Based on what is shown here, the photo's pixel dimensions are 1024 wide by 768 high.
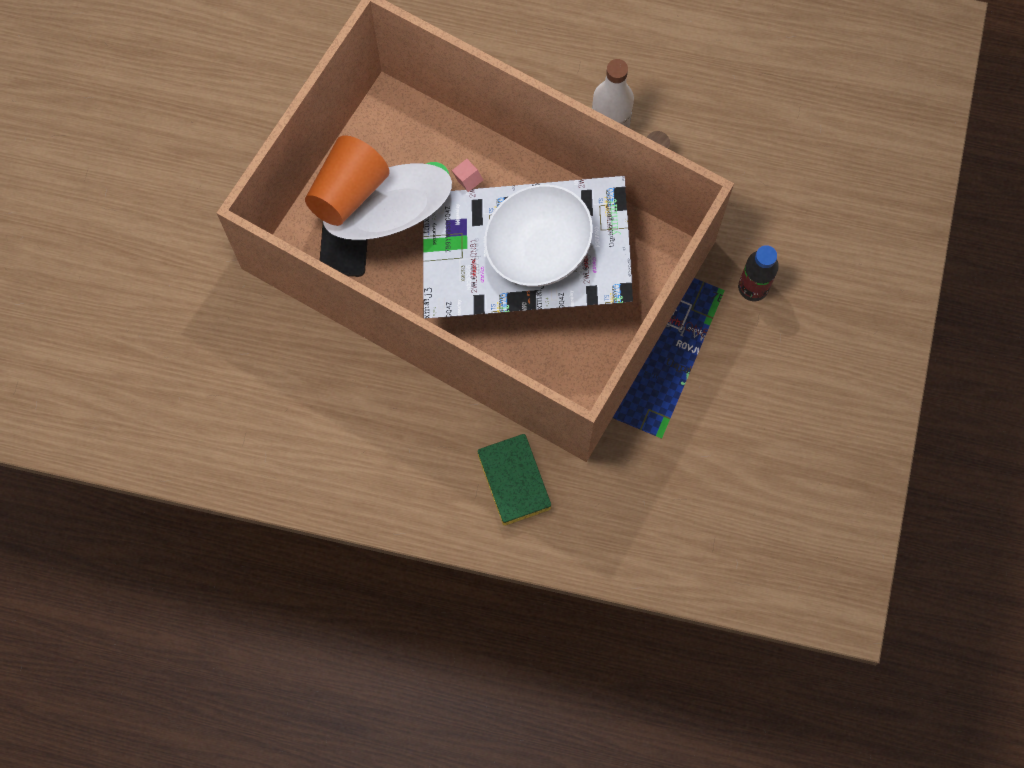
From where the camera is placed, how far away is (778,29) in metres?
2.594

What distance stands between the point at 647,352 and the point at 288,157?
0.596 m

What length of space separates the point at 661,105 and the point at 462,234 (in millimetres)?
419

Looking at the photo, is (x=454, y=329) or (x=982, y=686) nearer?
(x=454, y=329)

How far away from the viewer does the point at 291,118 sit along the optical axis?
2312 mm

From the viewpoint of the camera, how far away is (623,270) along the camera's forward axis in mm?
2314

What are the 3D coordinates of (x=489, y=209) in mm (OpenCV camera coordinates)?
(-33, -255, 2385)

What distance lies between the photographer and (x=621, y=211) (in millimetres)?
2357

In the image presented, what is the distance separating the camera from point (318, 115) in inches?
94.78

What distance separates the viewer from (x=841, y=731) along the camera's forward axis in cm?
300.6

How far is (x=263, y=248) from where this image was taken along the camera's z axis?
2301mm

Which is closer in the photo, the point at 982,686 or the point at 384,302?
the point at 384,302

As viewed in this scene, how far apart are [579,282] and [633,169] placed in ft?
0.666

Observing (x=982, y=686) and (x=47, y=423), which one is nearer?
(x=47, y=423)

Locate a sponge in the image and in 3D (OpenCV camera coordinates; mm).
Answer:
(514, 479), at (4, 138, 2356)

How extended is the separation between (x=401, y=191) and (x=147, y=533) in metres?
1.037

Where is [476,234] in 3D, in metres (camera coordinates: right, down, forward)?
(-0.051, -0.217, 2.369)

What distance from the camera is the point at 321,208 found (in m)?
2.347

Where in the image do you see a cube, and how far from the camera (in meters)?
(467, 175), 2.381 meters
